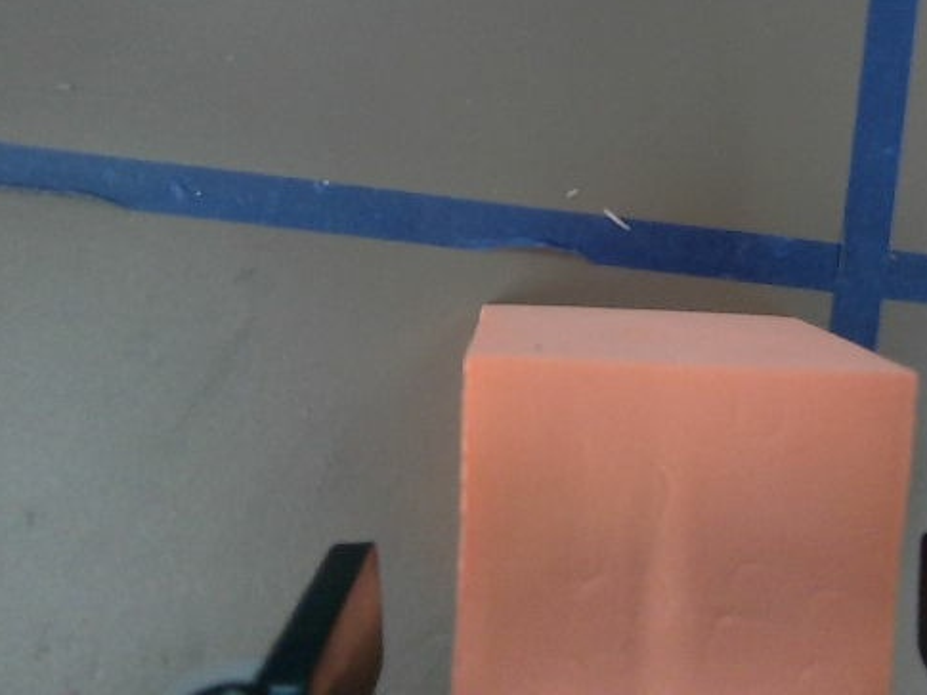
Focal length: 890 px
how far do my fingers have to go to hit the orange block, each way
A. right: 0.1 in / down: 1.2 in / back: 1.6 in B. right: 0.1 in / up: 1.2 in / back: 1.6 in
B
